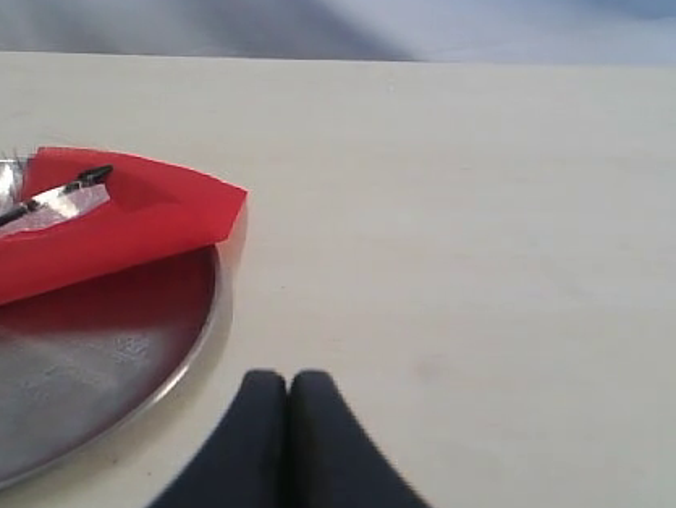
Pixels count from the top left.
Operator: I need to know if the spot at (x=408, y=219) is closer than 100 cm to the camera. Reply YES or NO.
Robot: YES
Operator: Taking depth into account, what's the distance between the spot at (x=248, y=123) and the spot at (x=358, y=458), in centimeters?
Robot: 50.3 cm
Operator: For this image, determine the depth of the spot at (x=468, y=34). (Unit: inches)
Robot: 42.2 in
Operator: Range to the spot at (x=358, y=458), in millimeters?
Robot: 94 mm
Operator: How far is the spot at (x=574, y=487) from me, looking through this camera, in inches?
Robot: 13.1 in
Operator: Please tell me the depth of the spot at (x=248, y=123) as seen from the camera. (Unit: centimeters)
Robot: 57.8 cm
